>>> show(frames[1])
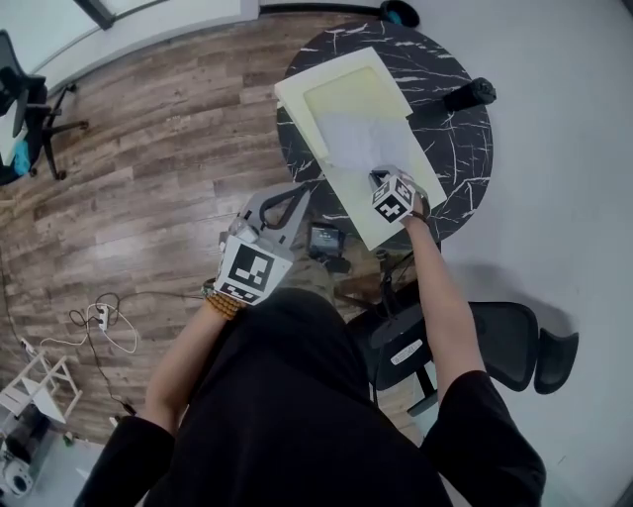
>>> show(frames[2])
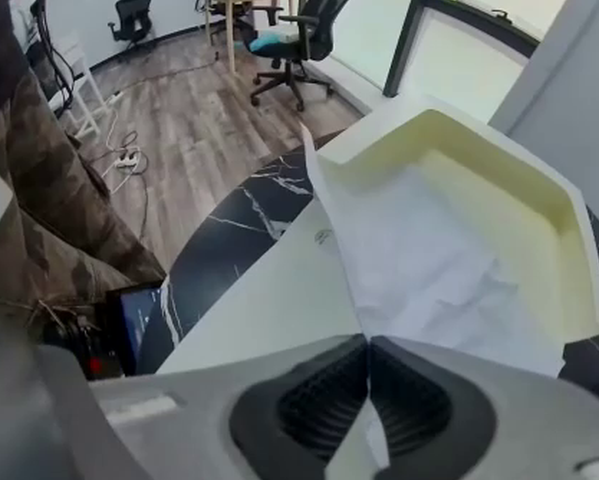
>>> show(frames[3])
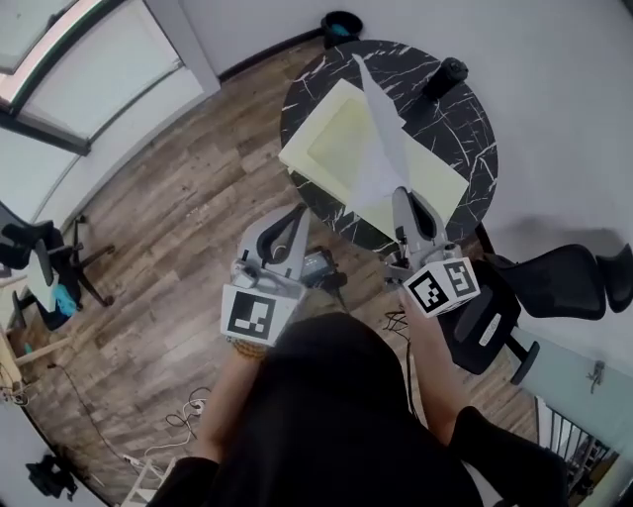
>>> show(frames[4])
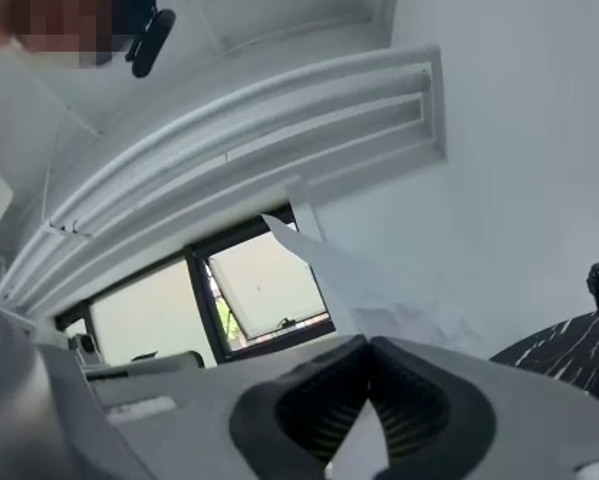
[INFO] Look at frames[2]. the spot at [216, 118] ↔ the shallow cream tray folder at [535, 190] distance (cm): 191.1
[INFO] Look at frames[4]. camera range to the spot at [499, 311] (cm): 93.7
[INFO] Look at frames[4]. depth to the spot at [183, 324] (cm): 175.8
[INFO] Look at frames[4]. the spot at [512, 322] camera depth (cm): 89.4
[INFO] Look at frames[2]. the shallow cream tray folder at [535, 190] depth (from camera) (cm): 18.6
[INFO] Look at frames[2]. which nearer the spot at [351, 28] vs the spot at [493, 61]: spot at [493, 61]
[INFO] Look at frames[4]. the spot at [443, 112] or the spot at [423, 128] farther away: spot at [423, 128]
